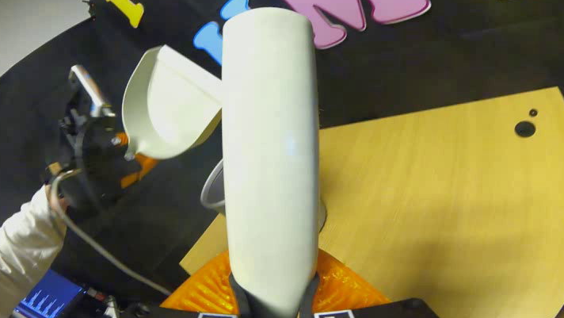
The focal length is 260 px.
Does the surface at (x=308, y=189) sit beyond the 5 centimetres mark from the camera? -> yes
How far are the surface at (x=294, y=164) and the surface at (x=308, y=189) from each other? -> about 1.2 centimetres
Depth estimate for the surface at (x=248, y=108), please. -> about 8.2 centimetres
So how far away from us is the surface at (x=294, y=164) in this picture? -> about 8.5 centimetres
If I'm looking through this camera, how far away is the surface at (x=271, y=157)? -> about 8.3 centimetres
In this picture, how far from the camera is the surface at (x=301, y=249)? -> about 8.9 centimetres
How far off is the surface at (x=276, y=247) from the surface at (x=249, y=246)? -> about 1.0 centimetres
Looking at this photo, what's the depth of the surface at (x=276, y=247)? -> about 8.6 centimetres
